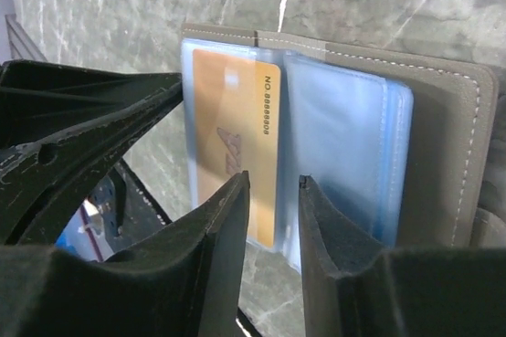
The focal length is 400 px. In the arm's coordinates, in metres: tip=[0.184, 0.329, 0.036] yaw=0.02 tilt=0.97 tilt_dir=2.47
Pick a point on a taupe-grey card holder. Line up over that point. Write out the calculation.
Taupe-grey card holder: at (453, 86)
Where the gripper would land: (318, 165)
Offset right in the image ≈ 0.056 m
Offset up in the image ≈ 0.043 m
Image right, in the arm's axes = (cos(yaw), sin(yaw)) = (cos(0.02), sin(0.02)) = (1.000, 0.020)
Image up, in the arm's axes = (-sin(yaw), cos(yaw)) = (-0.020, 1.000)
Move = offset right · image right + offset up · image up = 0.056 · (1.000, 0.020) + 0.043 · (-0.020, 1.000) = (0.055, 0.044) m
Target = tip + move = (0.184, 0.329) + (0.055, 0.044) = (0.239, 0.373) m
Length of the move = √(0.055² + 0.044²) = 0.070 m
Lined up before the move (within 0.02 m)? 0.070 ≥ 0.02, so no
